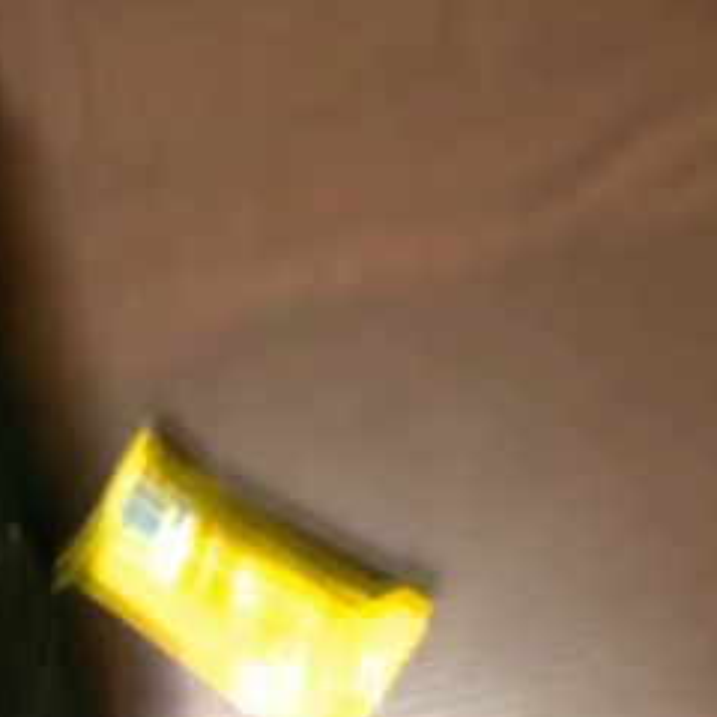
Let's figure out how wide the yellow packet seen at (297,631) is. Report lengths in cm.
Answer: About 5.7cm
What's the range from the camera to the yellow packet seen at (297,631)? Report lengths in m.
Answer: About 0.321m
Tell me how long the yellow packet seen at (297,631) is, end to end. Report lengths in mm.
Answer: About 116mm
